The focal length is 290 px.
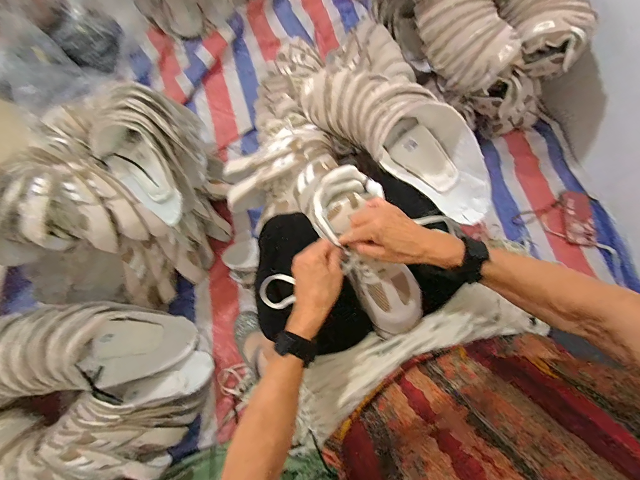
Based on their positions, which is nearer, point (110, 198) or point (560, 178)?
point (110, 198)

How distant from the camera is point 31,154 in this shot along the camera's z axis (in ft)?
2.179

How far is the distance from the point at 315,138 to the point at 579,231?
75.6cm

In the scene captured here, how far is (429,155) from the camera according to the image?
564 millimetres

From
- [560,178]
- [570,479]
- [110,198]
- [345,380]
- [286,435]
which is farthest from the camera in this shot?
[560,178]

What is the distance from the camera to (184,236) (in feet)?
2.407

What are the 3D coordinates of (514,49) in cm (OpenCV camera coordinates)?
(41.8, -40.9, 62.8)

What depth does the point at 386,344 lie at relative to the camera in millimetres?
419

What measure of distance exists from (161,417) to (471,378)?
604mm

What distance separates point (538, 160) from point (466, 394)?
0.834 meters

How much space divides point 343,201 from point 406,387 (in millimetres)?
260

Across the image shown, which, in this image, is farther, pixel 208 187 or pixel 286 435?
pixel 208 187

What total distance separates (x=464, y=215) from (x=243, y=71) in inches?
35.02

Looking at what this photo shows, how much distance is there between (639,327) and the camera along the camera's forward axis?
0.873 feet

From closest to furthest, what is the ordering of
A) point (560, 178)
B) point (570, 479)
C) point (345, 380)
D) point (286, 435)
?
point (570, 479) < point (286, 435) < point (345, 380) < point (560, 178)

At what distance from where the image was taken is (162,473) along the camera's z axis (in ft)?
1.898

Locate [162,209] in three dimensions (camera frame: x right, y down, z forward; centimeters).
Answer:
(-37.6, -7.3, 70.0)

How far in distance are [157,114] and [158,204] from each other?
0.207m

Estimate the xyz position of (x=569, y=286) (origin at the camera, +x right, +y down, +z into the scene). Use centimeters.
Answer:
(26.1, 4.9, 30.6)

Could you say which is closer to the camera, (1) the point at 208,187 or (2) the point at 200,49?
(1) the point at 208,187

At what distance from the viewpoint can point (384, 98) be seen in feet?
1.709

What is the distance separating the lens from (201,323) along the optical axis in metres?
0.748

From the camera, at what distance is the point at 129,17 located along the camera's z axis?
3.495ft
